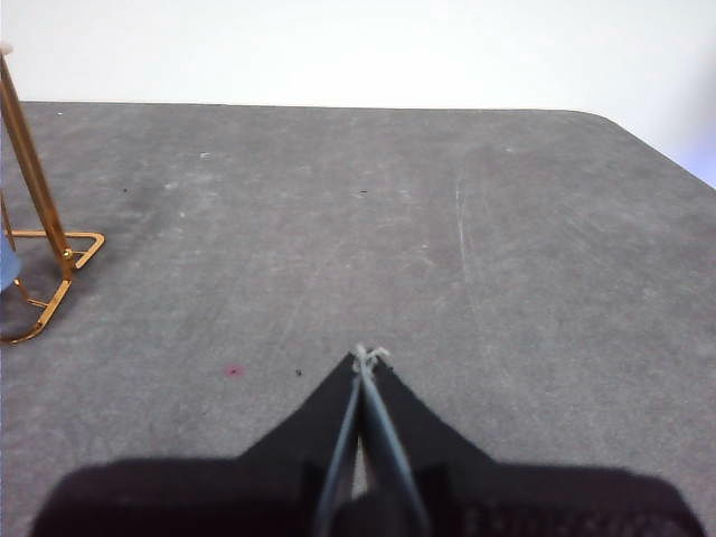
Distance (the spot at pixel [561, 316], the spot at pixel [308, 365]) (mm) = 175
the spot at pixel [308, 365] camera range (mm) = 293
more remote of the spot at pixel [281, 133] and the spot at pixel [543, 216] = spot at pixel [281, 133]
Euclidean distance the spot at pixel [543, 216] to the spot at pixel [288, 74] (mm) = 419
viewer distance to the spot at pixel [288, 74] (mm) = 698
